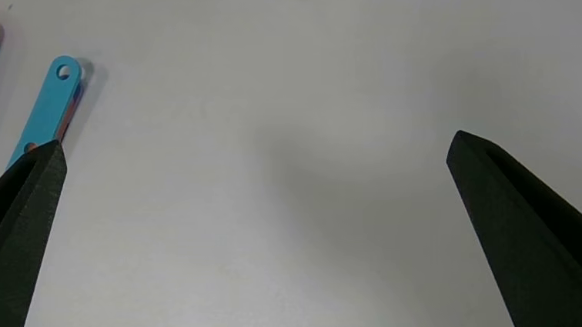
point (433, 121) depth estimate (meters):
0.273
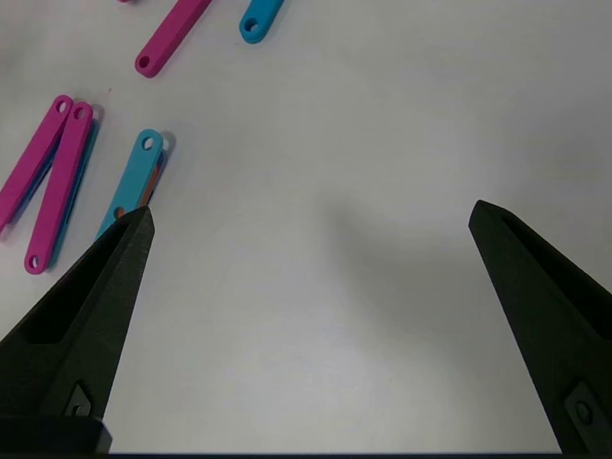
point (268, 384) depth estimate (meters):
0.232
